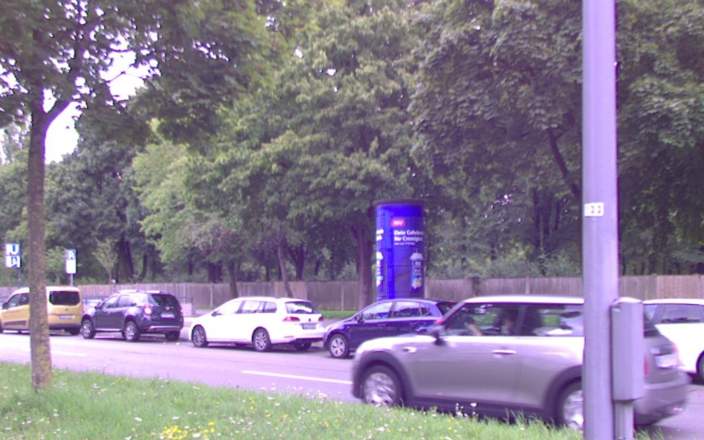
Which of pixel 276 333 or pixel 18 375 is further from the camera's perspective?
pixel 276 333

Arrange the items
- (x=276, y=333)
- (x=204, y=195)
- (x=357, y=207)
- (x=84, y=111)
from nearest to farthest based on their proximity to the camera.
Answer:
(x=84, y=111), (x=276, y=333), (x=357, y=207), (x=204, y=195)

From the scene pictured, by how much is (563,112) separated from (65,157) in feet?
198

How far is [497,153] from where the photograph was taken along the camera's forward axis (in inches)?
685

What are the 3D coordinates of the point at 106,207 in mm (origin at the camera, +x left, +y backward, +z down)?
(22160, -66125, -1058)

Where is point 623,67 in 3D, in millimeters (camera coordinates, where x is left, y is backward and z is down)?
(-1340, -3695, -727)

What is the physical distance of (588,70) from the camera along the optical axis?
145 inches

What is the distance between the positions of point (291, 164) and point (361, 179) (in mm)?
2810

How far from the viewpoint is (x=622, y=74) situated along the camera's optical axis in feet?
12.1

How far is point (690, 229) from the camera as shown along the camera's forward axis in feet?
81.9

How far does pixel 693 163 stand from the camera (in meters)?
18.9

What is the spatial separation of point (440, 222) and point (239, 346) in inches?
585

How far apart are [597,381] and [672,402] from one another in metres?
0.69

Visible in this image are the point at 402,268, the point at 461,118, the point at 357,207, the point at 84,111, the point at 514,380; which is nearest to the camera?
the point at 84,111

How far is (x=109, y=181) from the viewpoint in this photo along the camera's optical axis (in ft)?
216

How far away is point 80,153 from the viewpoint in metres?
66.9

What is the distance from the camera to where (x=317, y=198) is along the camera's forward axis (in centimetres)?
2507

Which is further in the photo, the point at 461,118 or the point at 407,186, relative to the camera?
the point at 407,186

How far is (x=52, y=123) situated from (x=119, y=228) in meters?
60.9

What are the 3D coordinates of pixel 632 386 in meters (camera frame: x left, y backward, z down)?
(-2.57, -6.65, 1.48)

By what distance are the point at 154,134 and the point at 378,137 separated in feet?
69.0

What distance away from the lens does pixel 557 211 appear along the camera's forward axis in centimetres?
4386

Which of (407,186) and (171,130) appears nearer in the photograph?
(171,130)
